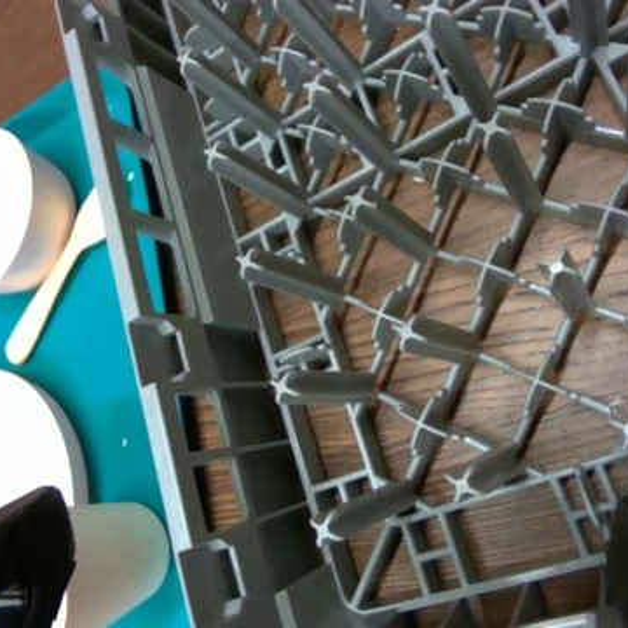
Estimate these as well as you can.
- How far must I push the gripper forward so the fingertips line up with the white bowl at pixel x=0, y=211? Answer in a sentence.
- The approach depth from the fingertips to the white bowl at pixel x=0, y=211 is about 11.7 inches.
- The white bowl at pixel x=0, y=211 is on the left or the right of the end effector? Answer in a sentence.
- Relative to the end effector, the white bowl at pixel x=0, y=211 falls on the left.
